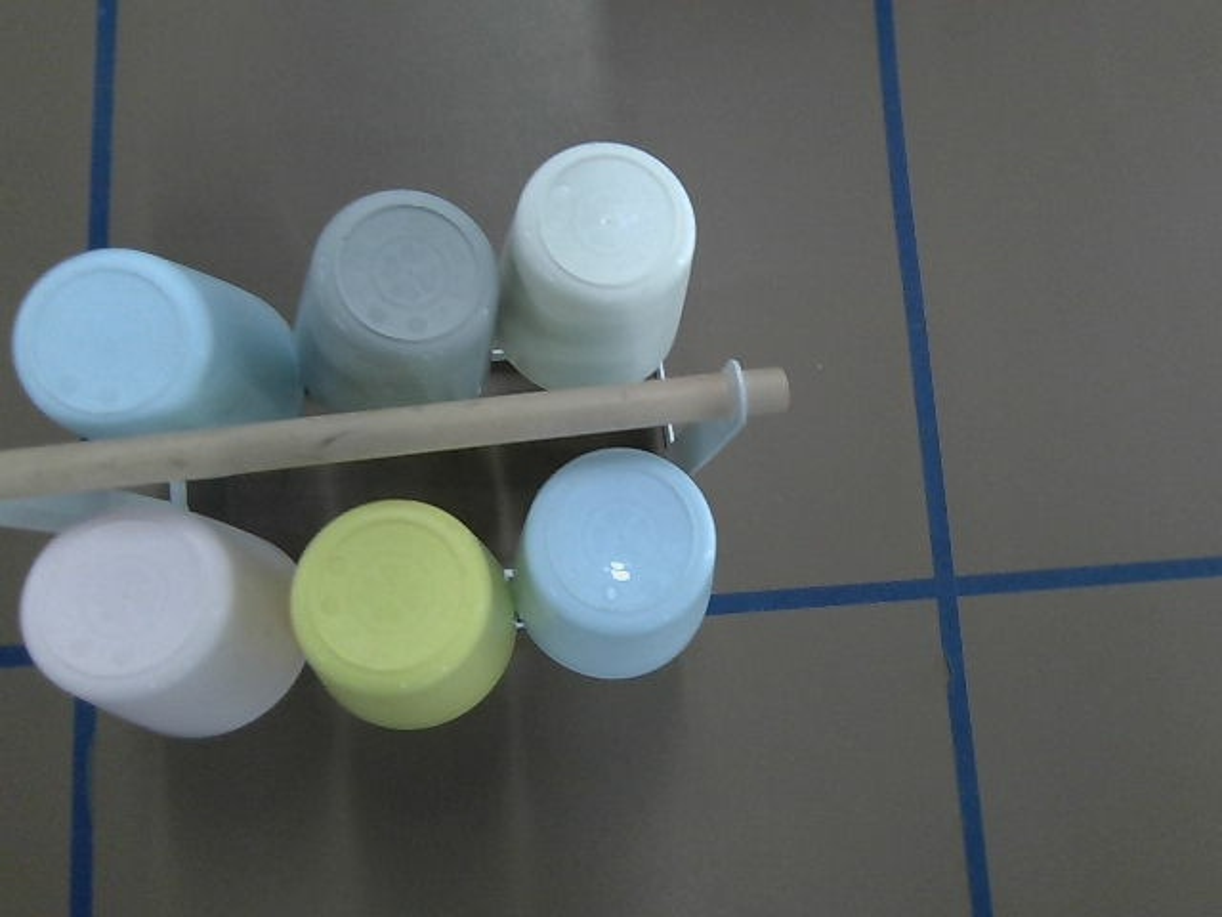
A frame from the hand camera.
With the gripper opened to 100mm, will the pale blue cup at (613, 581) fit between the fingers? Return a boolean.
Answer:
true
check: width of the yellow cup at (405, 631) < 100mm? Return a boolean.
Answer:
true
